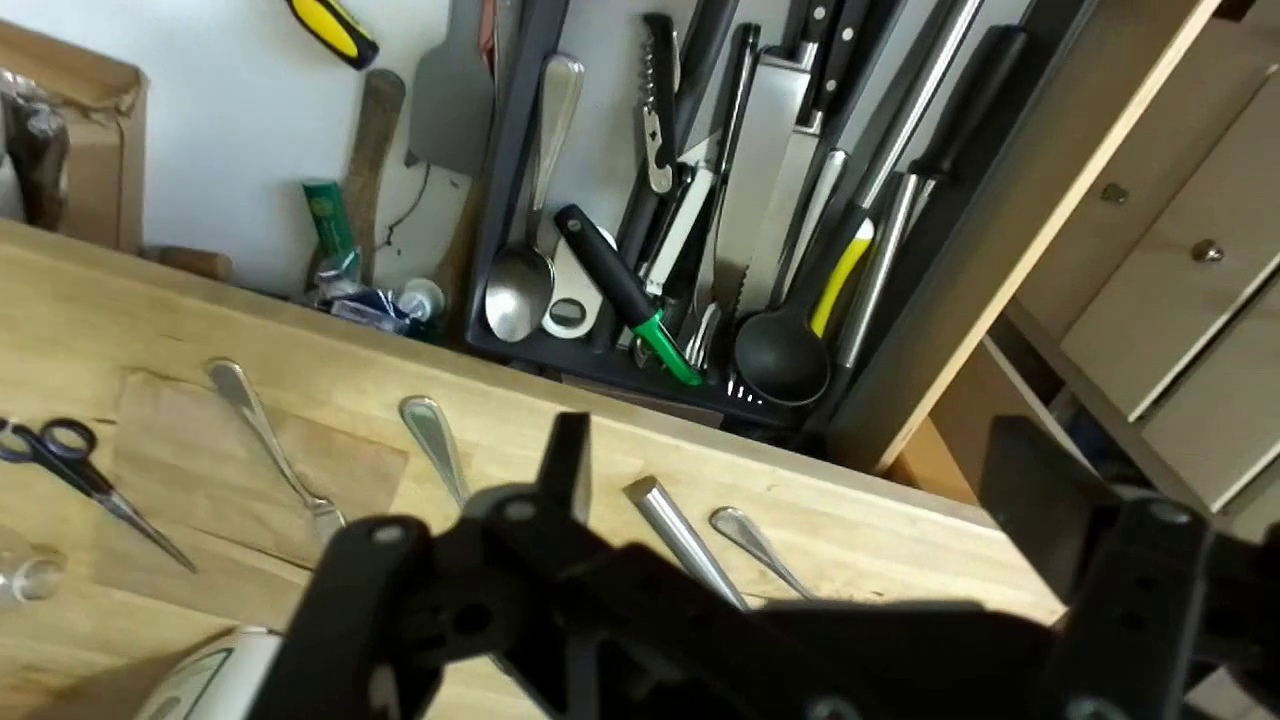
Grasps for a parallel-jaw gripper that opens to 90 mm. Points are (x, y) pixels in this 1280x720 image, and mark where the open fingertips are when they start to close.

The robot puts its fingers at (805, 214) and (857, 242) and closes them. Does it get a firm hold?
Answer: No

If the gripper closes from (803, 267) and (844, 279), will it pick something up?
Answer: No

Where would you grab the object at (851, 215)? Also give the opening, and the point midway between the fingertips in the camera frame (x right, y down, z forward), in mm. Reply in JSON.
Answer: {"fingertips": [[858, 150], [904, 167]], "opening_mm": 38, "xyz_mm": [172, -149, 535]}

